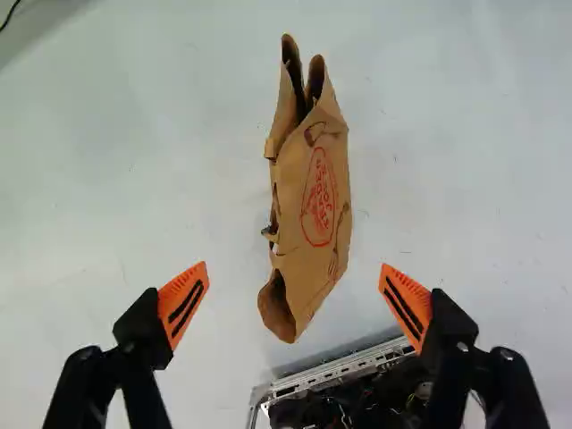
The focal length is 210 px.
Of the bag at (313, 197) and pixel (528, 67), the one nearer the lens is the bag at (313, 197).
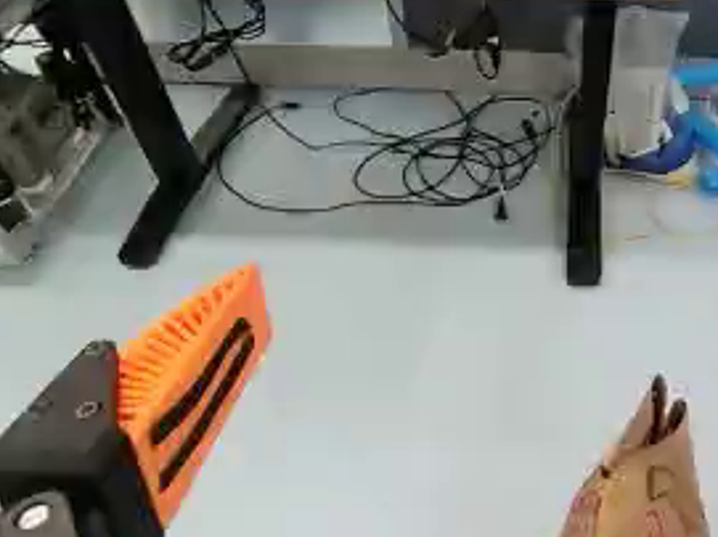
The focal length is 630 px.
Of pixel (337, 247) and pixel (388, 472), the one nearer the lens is pixel (388, 472).
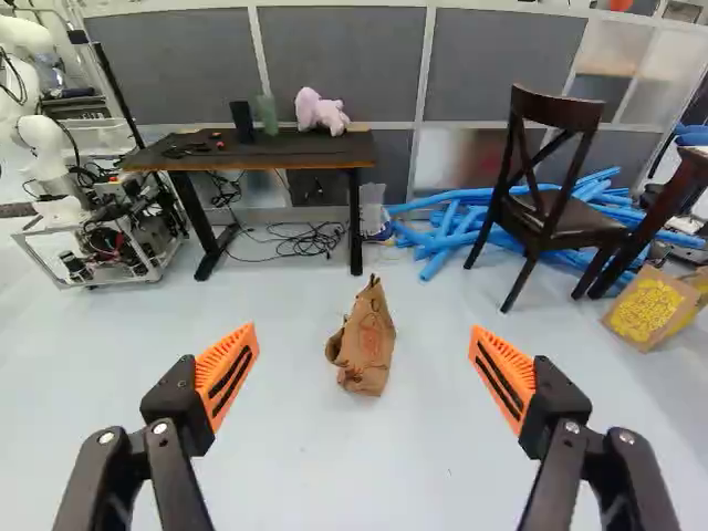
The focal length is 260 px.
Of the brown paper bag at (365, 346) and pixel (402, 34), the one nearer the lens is the brown paper bag at (365, 346).
